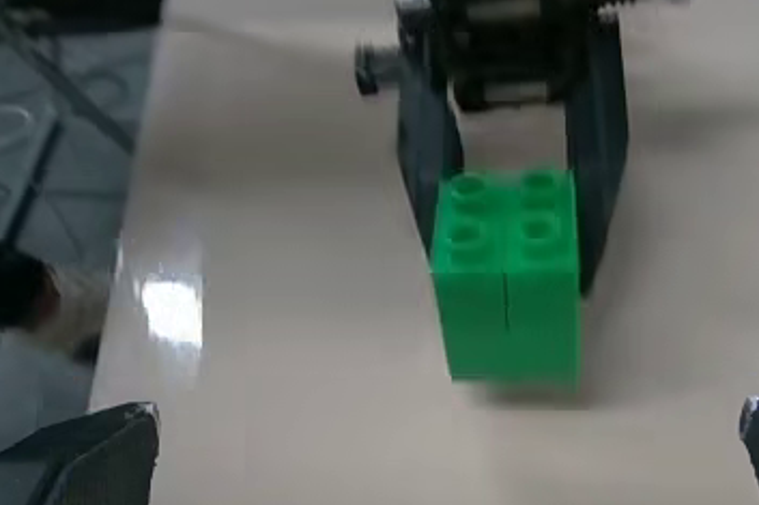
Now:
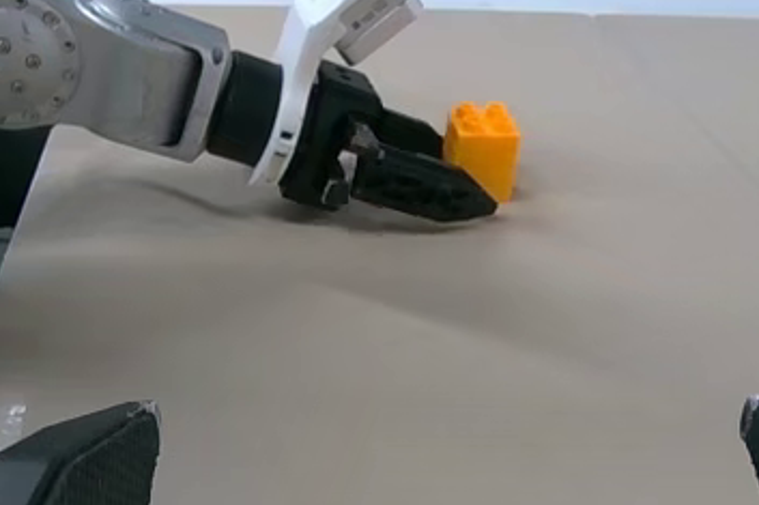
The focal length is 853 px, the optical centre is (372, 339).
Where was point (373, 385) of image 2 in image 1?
hidden
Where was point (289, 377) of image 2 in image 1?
hidden
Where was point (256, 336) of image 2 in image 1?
hidden
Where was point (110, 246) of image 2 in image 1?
out of view
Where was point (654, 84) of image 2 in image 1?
out of view
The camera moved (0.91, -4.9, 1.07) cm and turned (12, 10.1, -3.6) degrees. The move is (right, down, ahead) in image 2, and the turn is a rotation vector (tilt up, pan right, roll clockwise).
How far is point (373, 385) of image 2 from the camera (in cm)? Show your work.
Match in image 1: hidden, so can't triangulate
Depth ≈ 32.2 cm
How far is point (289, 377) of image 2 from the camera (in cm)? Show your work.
Match in image 1: hidden, so can't triangulate
Depth ≈ 32.4 cm
